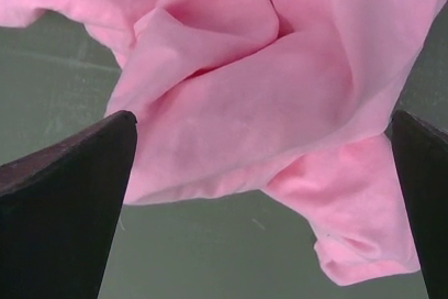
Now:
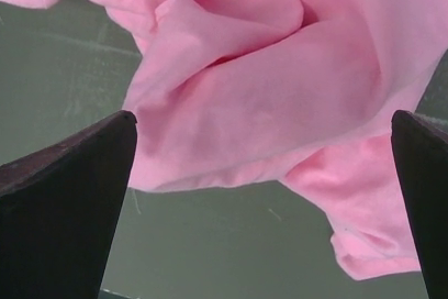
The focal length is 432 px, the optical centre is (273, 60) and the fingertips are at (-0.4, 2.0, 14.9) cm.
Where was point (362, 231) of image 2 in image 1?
[344, 236]
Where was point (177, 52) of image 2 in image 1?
[156, 65]
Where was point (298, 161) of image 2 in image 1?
[279, 169]
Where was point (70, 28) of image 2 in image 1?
[49, 45]
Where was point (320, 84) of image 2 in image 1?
[295, 92]
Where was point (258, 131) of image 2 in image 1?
[237, 140]
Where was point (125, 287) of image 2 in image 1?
out of view
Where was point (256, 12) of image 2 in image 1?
[232, 25]
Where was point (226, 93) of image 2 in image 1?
[205, 105]
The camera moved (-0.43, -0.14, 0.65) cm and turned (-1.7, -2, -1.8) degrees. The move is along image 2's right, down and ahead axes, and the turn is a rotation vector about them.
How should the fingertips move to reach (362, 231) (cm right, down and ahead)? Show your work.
Match in image 1: (344, 236)
Lens distortion: small
With the camera's turn undone = (344, 236) rotated by (1.7, 2, 1.8) degrees = (353, 225)
Parallax in x = 353 − 362 = -9 px, too small to triangulate
Depth by eye ≈ 25.3 cm
Right of the camera = (x − centre x) × depth ÷ focal length = (362 − 273) × 25.3 ÷ 432 = 5.2 cm
Down from the camera = (y − centre y) × depth ÷ focal length = (231 − 60) × 25.3 ÷ 432 = 10.0 cm
From the fingertips = (right, down, depth) − fingertips = (5.2, 10.0, 25.3) − (-0.4, 2.0, 14.9) = (5.6, 8.0, 10.4) cm
Between the fingers? no
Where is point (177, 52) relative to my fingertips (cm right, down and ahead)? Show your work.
Match in image 1: (156, 65)
Lens distortion: small
With the camera's turn undone = (156, 65) rotated by (1.7, 2, 1.8) degrees = (172, 49)
Parallax in x = 172 − 177 = -5 px, too small to triangulate
Depth by eye ≈ 21.1 cm
Right of the camera = (x − centre x) × depth ÷ focal length = (177 − 273) × 21.1 ÷ 432 = -4.7 cm
Down from the camera = (y − centre y) × depth ÷ focal length = (52 − 60) × 21.1 ÷ 432 = -0.4 cm
From the fingertips = (right, down, depth) − fingertips = (-4.7, -0.4, 21.1) − (-0.4, 2.0, 14.9) = (-4.3, -2.4, 6.2) cm
Between the fingers? no
